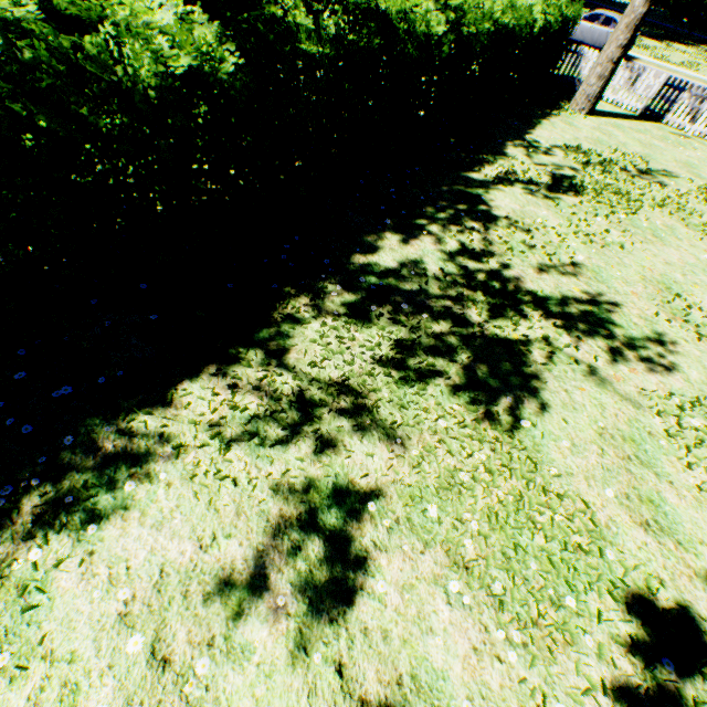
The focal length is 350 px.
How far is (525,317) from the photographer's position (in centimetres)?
522

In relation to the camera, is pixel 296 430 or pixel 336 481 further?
pixel 296 430

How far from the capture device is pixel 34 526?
2.75m

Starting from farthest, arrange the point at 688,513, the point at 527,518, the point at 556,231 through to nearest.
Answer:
the point at 556,231
the point at 688,513
the point at 527,518

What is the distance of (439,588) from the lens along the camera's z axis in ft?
9.66

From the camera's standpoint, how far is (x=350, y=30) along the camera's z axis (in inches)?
189

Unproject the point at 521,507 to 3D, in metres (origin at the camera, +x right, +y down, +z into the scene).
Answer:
(1.66, 1.52, 3.48)

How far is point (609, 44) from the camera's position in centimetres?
1116

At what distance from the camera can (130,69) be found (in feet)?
10.3

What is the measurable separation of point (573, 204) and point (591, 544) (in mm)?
7200

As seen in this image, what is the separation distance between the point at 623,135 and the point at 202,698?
1673cm

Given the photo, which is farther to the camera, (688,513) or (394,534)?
(688,513)

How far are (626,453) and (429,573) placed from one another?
282 cm

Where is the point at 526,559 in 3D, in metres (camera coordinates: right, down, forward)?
(1.54, 1.83, 3.14)

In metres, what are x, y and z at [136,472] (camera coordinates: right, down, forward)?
(-1.90, 1.04, 3.10)

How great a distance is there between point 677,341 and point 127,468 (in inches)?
296

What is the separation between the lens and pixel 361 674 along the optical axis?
254 centimetres

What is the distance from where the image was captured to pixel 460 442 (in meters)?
3.80

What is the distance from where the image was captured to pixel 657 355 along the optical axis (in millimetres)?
5219

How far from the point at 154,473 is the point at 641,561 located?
15.0 feet

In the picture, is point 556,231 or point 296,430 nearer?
point 296,430

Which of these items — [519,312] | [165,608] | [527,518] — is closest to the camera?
[165,608]

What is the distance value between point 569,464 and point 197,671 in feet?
12.6
